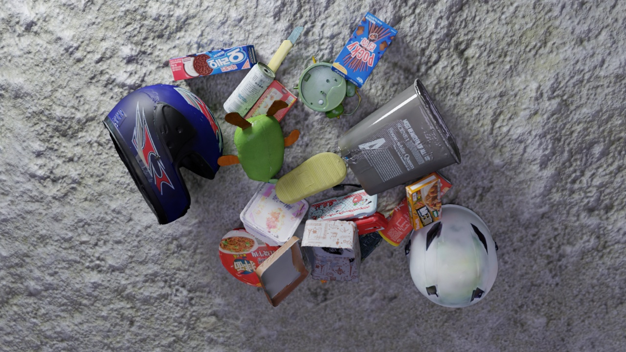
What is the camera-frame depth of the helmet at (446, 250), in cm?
110.9
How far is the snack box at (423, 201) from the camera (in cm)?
104.0
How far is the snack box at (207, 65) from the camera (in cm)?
111.5
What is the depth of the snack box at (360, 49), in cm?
103.8
